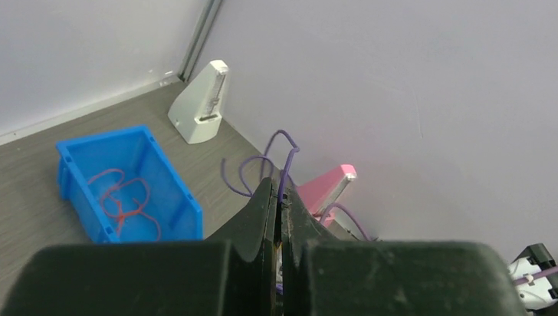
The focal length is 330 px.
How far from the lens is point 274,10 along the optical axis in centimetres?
77.4

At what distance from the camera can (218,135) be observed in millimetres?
876

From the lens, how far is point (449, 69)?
0.655 m

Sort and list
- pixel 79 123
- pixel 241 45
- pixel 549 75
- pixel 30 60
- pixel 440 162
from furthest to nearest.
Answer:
1. pixel 241 45
2. pixel 440 162
3. pixel 79 123
4. pixel 549 75
5. pixel 30 60

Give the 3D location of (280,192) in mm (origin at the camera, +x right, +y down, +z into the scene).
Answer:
(1, 14, 130)

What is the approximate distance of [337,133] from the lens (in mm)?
838

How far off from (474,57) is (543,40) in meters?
0.107

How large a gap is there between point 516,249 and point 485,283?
91.6 centimetres

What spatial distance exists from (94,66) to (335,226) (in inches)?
26.78

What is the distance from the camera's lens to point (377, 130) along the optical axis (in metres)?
0.784

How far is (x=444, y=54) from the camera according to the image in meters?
0.648

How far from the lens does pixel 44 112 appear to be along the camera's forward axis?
65.6 cm

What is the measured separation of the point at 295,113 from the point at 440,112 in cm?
34.8

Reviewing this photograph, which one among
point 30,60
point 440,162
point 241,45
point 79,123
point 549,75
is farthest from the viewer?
point 241,45

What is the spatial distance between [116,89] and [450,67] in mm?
742

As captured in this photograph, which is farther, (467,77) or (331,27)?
(331,27)

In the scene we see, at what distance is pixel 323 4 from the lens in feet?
2.350

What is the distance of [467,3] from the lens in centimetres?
59.3

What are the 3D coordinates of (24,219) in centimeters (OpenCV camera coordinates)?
(-40.9, 9.9, 53.8)

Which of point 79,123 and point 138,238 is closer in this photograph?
point 138,238

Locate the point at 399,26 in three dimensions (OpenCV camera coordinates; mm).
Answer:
(247, -269, 663)

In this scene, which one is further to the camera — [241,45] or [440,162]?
[241,45]

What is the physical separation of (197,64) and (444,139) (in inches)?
26.75
